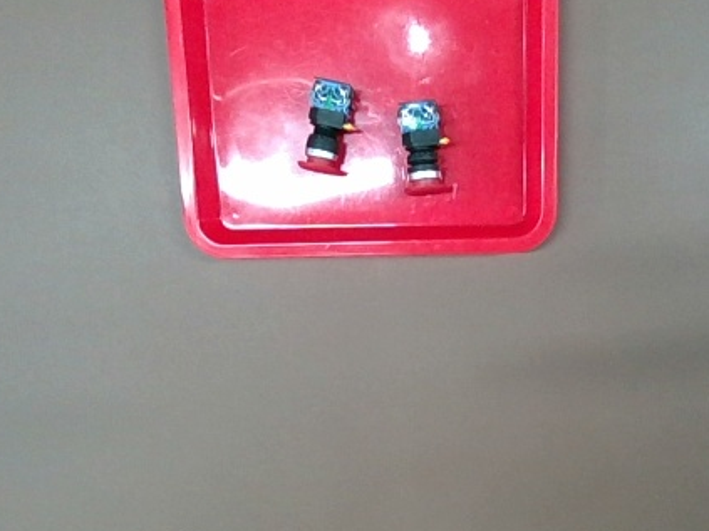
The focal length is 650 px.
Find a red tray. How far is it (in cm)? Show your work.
Location: (443, 15)
Edge pixels: (175, 98), (557, 90)
Apparent size = sqrt((557 - 175)^2 + (98 - 90)^2) = 382 px
Real size ≈ 33.3 cm
Depth = focal length * real size / apparent size = 650 * 33.3 / 382 = 56.7 cm
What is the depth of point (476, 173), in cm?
59.4
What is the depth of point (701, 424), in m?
0.634
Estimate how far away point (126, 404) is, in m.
0.650
